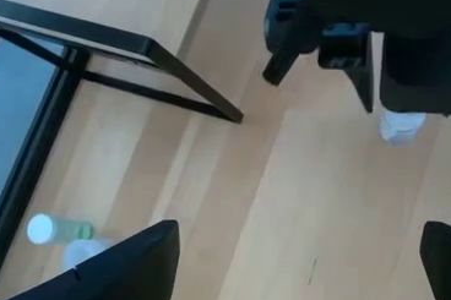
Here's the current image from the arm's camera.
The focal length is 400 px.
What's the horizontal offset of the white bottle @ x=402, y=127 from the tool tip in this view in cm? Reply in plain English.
Probably 9.9 centimetres right.

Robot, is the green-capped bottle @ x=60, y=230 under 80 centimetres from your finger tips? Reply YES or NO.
YES

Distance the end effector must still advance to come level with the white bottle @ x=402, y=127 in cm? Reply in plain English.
About 21.2 centimetres, forward only.

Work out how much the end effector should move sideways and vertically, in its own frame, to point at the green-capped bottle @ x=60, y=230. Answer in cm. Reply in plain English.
You'd move 20.0 centimetres left and 11.7 centimetres down.

